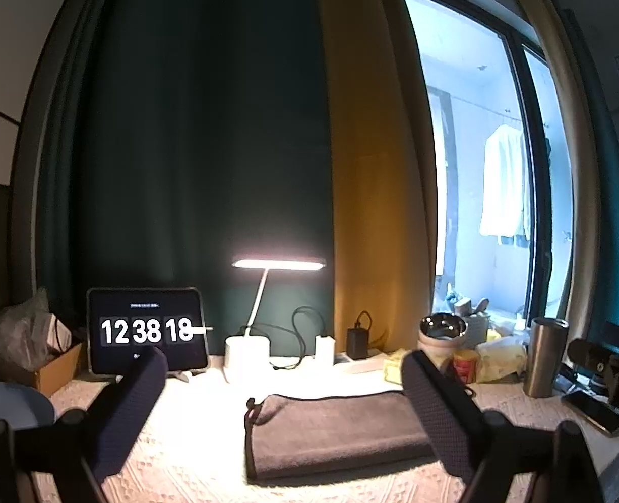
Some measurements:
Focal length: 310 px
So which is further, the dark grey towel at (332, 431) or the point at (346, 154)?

The point at (346, 154).

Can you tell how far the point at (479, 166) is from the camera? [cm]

Around 223 centimeters.

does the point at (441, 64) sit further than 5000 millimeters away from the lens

No.

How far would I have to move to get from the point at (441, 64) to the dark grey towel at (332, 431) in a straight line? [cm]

Around 297 centimeters.

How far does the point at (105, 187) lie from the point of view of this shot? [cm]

Around 56 centimeters.

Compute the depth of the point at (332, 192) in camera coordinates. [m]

Around 0.69 meters.

